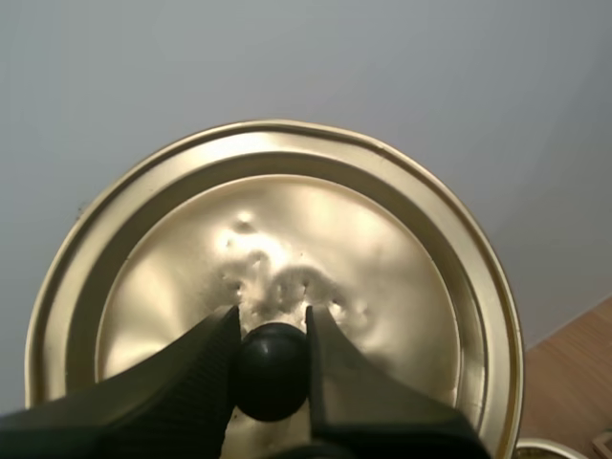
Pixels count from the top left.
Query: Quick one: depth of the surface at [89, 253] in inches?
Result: Approx. 5.3 inches.
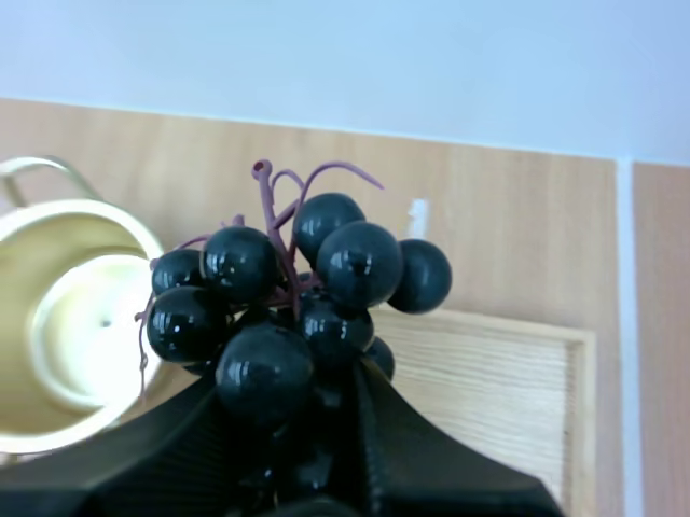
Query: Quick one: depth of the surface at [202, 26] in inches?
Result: Approx. 10.9 inches.
